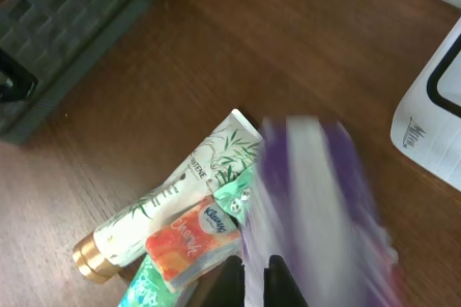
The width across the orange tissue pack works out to 7.2 centimetres.
